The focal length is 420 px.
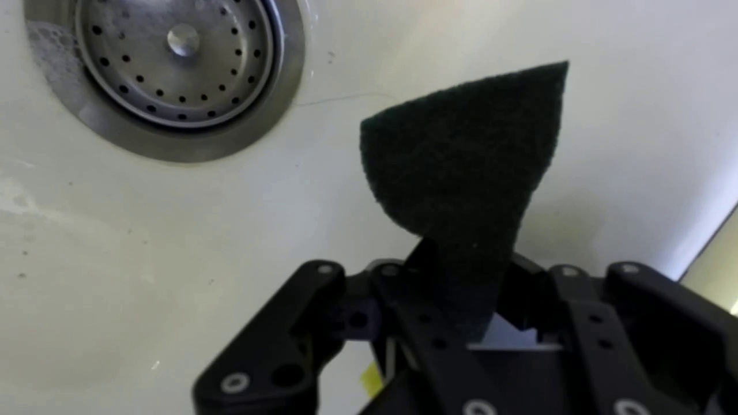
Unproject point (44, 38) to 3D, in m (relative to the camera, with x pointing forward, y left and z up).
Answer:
(0.166, 0.128, 0.067)

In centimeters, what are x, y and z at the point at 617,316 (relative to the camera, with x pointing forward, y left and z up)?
(10.6, -6.2, -2.7)

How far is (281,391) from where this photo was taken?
0.083 meters

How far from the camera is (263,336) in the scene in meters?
0.096

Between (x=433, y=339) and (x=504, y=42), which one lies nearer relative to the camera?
(x=433, y=339)

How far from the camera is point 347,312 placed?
107 mm

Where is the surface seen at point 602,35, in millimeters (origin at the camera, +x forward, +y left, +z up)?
(293, -159, 120)

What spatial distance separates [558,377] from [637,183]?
13.07 inches

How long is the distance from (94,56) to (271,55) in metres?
0.076

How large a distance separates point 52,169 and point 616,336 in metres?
0.212

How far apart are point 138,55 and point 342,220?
131mm

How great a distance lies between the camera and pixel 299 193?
0.236 meters

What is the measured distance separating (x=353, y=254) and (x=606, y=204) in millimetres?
223

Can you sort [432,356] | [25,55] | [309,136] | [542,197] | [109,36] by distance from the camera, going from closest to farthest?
[432,356]
[25,55]
[109,36]
[309,136]
[542,197]

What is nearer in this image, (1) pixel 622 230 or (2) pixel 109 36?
(2) pixel 109 36

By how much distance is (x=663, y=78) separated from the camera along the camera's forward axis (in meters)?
0.330

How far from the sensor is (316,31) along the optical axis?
21.5 cm

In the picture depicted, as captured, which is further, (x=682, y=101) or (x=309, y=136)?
(x=682, y=101)

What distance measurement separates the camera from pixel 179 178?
206 millimetres

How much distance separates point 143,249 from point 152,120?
63mm

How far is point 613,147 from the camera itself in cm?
33.2

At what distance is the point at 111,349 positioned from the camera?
8.37 inches

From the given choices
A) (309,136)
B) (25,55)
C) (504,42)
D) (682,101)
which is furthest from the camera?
(682,101)
